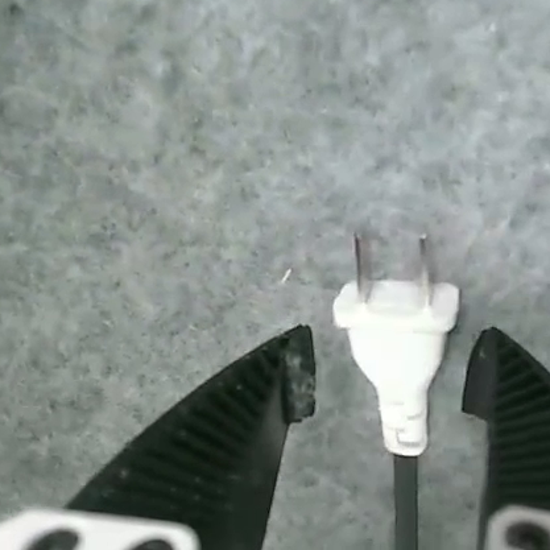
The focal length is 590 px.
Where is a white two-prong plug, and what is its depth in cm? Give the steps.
Position in the image: (398, 322)
Edge pixels: (347, 331), (442, 353)
Size in the image = sqrt((442 - 347)**2 + (353 - 331)**2) = 98 px
Physical size ~ 2.0 cm
Depth = focal length * physical size / size in the image = 590 * 2.0 / 98 = 12.0 cm
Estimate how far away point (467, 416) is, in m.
0.131
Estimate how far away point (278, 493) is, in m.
0.151
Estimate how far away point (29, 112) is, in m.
0.129
